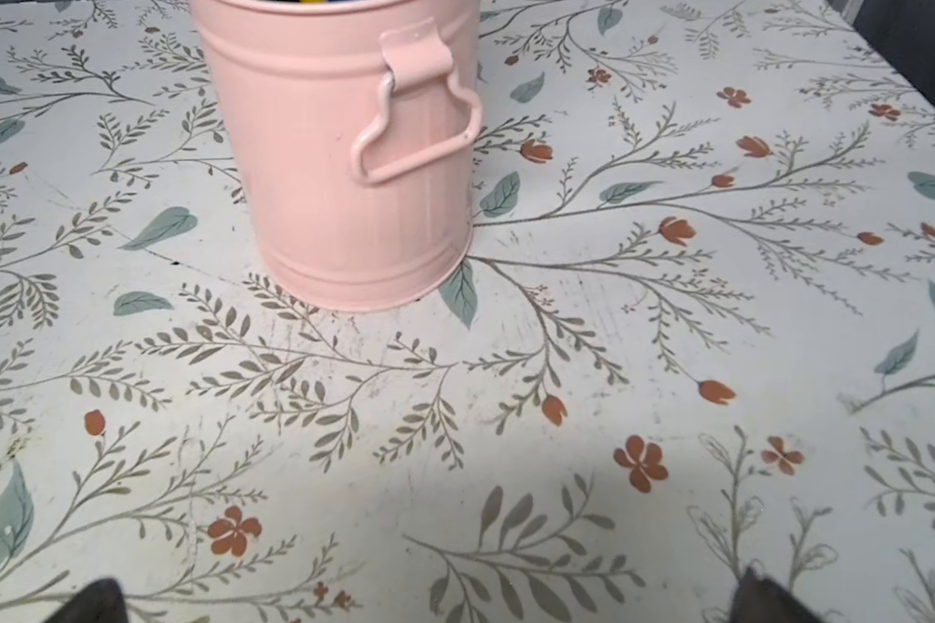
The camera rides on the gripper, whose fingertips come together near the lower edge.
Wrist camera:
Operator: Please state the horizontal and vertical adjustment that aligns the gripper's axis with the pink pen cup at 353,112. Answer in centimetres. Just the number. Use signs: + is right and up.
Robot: -2.6, 4.8
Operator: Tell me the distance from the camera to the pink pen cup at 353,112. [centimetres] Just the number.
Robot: 16.9
